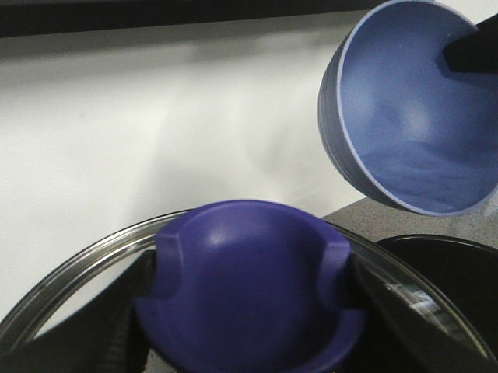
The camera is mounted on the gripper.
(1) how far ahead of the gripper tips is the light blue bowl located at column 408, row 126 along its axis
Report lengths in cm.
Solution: 18.9
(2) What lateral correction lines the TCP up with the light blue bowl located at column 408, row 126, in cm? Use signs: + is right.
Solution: 12.5
